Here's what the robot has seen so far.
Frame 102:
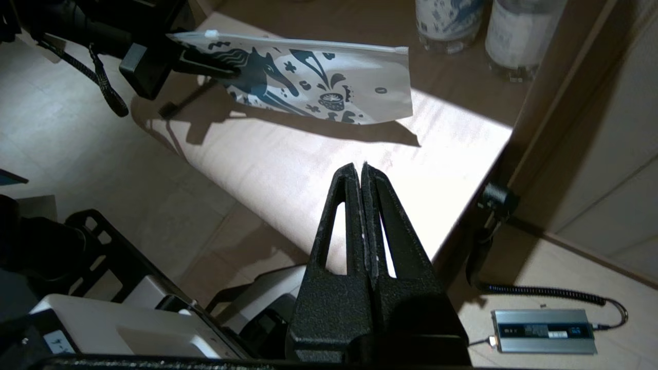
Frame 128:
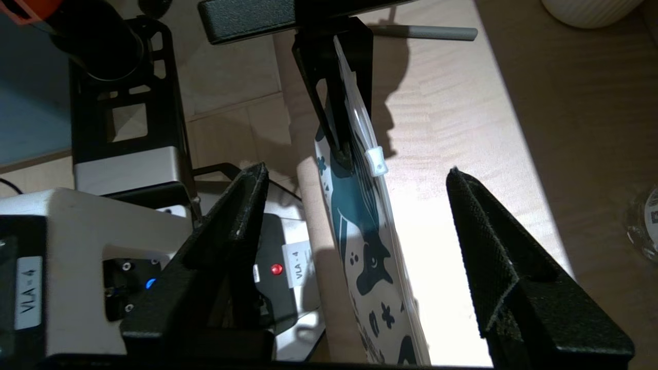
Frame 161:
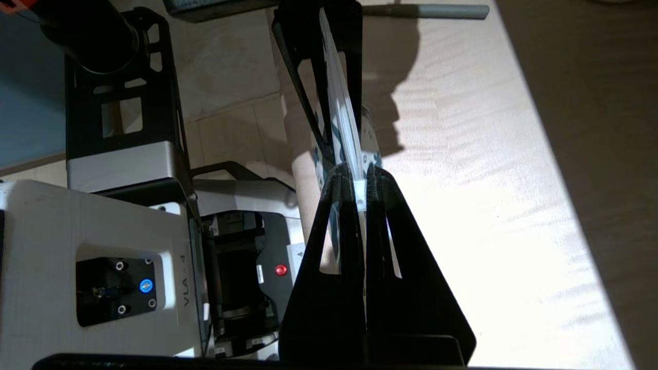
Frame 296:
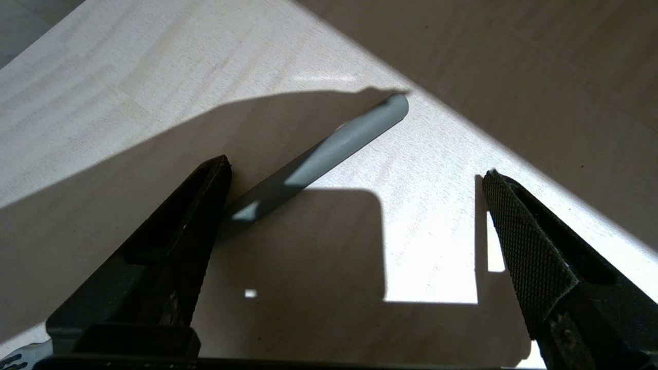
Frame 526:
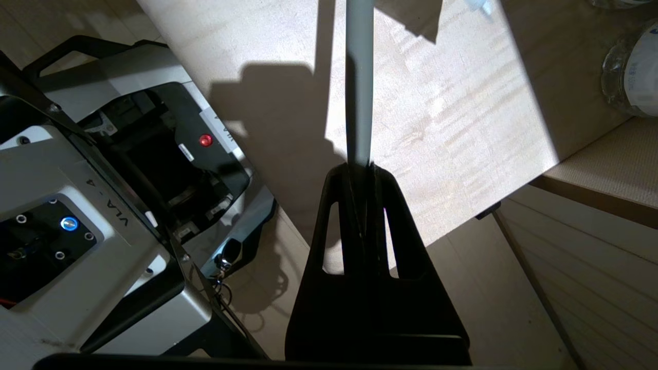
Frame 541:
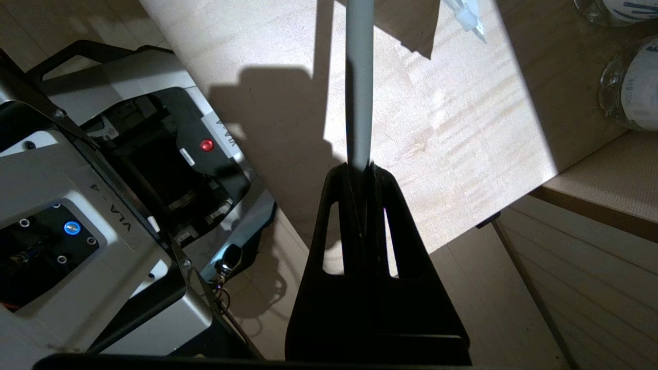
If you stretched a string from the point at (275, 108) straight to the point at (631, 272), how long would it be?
0.776 meters.
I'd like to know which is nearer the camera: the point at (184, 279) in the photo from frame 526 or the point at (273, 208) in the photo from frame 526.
The point at (184, 279) in the photo from frame 526.
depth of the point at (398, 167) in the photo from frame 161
0.270 meters.
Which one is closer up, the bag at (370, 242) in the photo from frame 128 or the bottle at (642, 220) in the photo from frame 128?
The bag.
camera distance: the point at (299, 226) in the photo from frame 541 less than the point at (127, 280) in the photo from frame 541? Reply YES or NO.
YES.
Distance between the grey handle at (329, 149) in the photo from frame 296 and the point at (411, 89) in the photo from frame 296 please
0.046 meters.
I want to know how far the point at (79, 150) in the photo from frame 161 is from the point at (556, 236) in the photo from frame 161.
0.552 meters.
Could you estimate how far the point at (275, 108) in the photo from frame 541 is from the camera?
0.228 meters.
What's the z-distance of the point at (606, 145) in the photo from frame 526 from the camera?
0.256 meters.
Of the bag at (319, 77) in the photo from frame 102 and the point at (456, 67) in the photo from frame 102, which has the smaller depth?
The bag at (319, 77) in the photo from frame 102.
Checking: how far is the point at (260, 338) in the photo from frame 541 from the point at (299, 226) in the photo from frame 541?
1.014 meters.
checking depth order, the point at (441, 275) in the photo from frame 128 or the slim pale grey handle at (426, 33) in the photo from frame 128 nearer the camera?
The point at (441, 275) in the photo from frame 128.
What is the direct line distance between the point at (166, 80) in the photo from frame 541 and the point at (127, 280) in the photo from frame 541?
0.503 meters.
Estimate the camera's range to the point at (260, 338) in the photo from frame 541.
1.119 meters.
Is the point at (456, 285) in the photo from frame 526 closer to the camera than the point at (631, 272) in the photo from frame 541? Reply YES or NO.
NO.
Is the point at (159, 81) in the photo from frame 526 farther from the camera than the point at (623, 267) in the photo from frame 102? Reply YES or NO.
NO.
